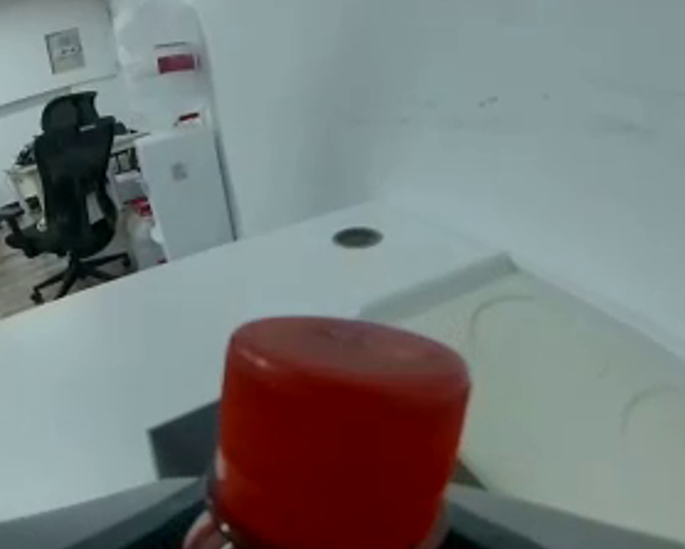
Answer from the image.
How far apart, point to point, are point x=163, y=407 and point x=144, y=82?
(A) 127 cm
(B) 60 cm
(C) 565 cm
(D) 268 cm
A
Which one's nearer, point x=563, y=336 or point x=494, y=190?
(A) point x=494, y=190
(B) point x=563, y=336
B
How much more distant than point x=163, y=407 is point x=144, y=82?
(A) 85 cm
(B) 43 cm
A
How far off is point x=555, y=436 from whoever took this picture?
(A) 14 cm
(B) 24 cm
A
